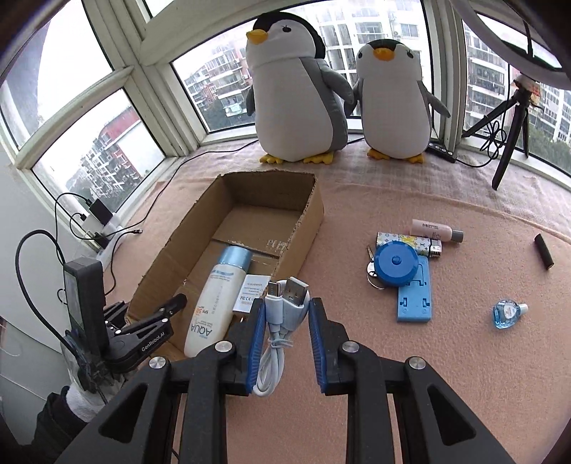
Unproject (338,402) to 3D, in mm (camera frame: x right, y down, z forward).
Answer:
(48, 142, 164)

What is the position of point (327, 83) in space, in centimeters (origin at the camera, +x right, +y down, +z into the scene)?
(6.7, -27.1, 28.5)

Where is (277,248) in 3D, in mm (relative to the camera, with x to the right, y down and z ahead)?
(-12, 0, 281)

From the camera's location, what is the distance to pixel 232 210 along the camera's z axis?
1.158 feet

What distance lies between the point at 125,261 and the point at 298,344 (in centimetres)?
41.7

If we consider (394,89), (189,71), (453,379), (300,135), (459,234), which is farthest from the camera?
(189,71)

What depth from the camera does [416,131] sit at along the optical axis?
269 millimetres

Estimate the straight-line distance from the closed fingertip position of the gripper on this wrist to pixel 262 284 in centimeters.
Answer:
10.4

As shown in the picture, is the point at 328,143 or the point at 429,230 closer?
the point at 429,230

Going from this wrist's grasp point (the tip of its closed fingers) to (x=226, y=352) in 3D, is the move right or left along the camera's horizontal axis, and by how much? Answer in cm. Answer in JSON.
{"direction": "left", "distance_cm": 2.3}

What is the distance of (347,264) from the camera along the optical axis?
247 millimetres

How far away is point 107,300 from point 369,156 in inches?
23.10

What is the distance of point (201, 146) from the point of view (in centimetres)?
61.2

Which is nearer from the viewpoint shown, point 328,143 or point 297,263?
point 297,263

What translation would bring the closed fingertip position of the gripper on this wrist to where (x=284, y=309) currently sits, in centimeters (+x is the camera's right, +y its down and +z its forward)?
(-0.2, -0.5, -1.7)

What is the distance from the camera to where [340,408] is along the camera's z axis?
0.523 feet

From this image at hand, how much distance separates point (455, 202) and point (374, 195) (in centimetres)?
12.7

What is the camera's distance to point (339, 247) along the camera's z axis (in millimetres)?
263

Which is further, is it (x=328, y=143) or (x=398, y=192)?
(x=328, y=143)

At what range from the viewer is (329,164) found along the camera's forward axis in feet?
1.22

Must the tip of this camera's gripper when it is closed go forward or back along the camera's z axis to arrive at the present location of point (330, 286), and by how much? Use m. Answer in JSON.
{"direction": "forward", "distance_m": 0.108}

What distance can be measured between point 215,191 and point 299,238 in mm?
175

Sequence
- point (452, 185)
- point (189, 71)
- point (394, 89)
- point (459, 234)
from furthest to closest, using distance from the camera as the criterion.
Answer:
point (189, 71)
point (452, 185)
point (394, 89)
point (459, 234)

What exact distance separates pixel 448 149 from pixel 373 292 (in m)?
0.34

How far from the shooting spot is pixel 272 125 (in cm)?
34.9

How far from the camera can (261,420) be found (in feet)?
0.56

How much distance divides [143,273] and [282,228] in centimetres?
27.2
